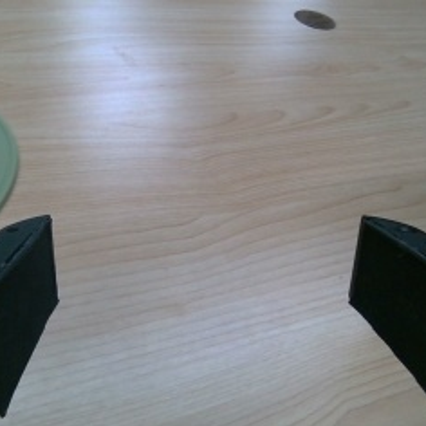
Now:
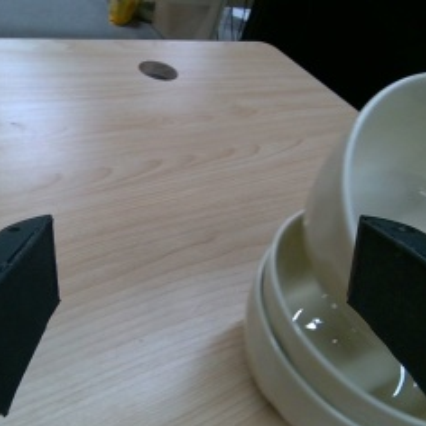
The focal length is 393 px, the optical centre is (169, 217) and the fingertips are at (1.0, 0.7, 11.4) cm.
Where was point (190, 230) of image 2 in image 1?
[374, 177]
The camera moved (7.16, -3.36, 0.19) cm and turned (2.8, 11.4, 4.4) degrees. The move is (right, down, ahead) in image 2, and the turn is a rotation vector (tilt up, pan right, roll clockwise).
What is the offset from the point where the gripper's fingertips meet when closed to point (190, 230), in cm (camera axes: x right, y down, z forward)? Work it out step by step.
Same point in image 1: (374, 177)
Lens distortion: small
With the camera's turn undone = (374, 177) rotated by (-2.8, -11.4, -4.4) degrees = (280, 187)
Shift in x = 280 - 190 = 90 px
Pixels from centre = 280 - 169 = 111 px
Depth = (focal length * move right - pixels from centre * move ahead) / shift = (393 * 7.16 - 111 * 0.19) / 90 = (2813.88 - 21.09) / 90 = 2792.79 / 90 = 31.0 cm
Right of the camera = (x - centre x) * depth / focal length = (190 - 169) * 31.0 / 393 = 1.7 cm
Down from the camera = (y - centre y) * depth / focal length = (230 - 217) * 31.0 / 393 = 1.0 cm
From the fingertips = (right, down, depth) - fingertips = (1.7, 1.0, 31.0) - (1.0, 0.7, 11.4) = (0.7, 0.3, 19.6) cm
Between the fingers? no
